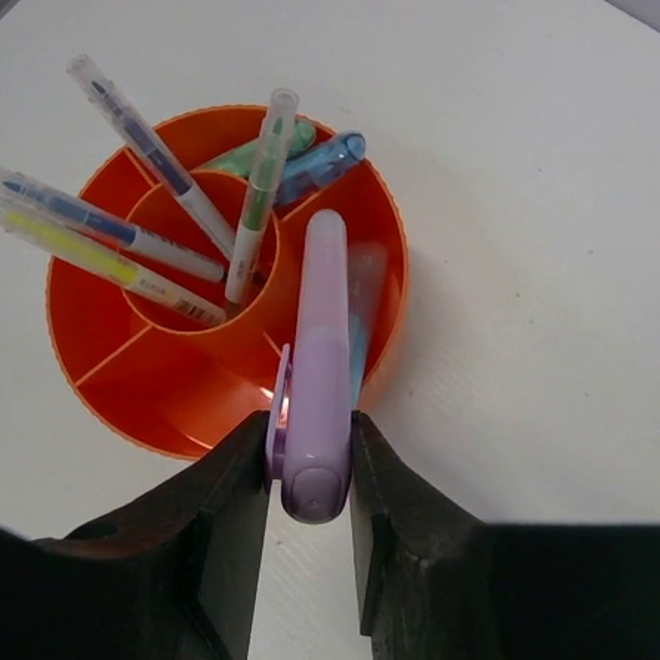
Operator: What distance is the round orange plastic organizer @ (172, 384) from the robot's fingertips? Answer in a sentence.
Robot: The round orange plastic organizer sits 151mm from the gripper's fingertips.
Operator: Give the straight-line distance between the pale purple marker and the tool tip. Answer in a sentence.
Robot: Measured from the fingertips, the pale purple marker is 28mm away.
